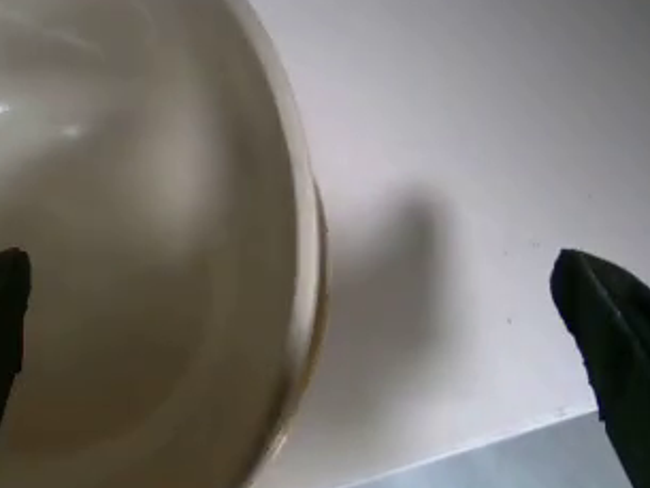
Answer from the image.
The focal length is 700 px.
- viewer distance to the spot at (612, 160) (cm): 20.2
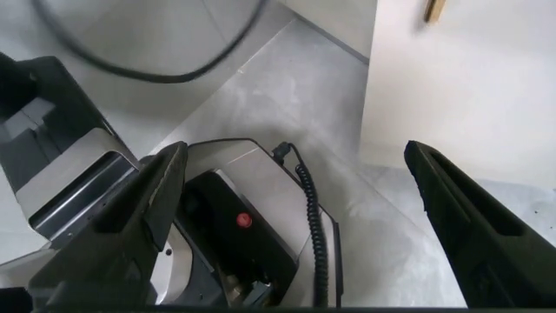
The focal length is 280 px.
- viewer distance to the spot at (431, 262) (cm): 66.3
